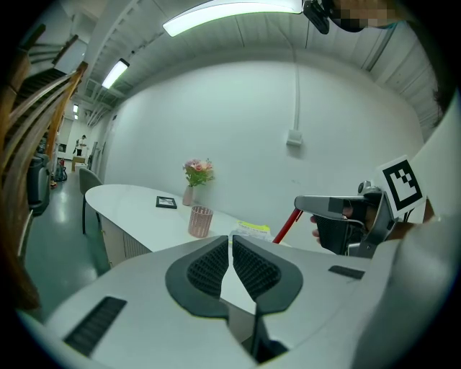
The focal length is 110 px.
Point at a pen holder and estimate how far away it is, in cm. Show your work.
Pixel: (199, 222)
Edge pixels: (189, 219), (210, 224)
Apparent span = sqrt((210 - 189)**2 + (224 - 219)**2) = 22 px
Actual span ~ 8.1 cm
Distance = focal length * actual span / apparent span = 110 * 8.1 / 22 = 40.5 cm
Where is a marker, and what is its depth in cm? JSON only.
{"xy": [287, 226], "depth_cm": 17.1}
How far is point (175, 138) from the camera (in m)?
0.918
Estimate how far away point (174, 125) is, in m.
0.937
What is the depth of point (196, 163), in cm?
66.1
